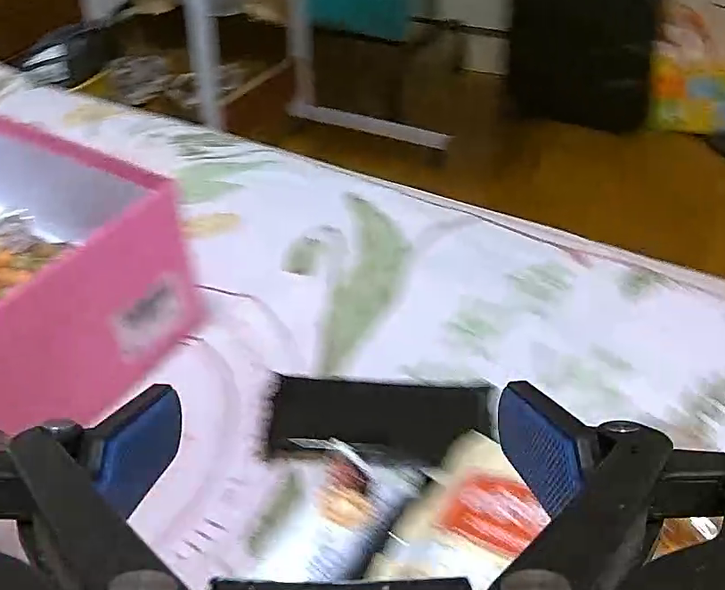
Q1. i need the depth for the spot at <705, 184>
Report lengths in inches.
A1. 53.1 inches.

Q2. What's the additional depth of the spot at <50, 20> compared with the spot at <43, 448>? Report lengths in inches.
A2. 47.1 inches.

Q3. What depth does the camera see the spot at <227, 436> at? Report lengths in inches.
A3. 14.6 inches.

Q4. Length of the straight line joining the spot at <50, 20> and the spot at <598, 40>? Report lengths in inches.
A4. 48.9 inches.

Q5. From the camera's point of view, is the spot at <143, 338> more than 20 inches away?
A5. Nope.

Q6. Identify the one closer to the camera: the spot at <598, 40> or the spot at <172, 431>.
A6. The spot at <172, 431>.

